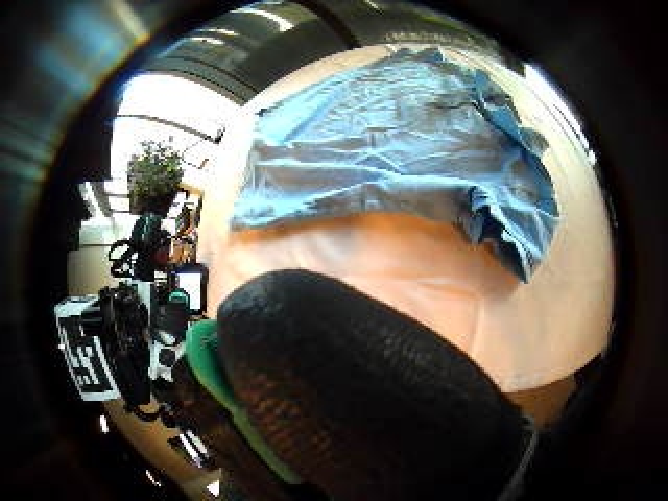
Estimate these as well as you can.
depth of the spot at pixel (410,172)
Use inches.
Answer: Approximately 5.6 inches.
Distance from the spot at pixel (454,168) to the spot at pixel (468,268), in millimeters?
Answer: Approximately 101 millimeters.
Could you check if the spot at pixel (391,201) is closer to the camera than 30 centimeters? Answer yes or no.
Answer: Yes.
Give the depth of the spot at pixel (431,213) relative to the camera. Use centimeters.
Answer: Approximately 12.7 centimeters.
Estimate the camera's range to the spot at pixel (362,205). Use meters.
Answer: Approximately 0.153 meters.
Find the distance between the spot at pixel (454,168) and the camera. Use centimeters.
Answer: Approximately 11.9 centimeters.
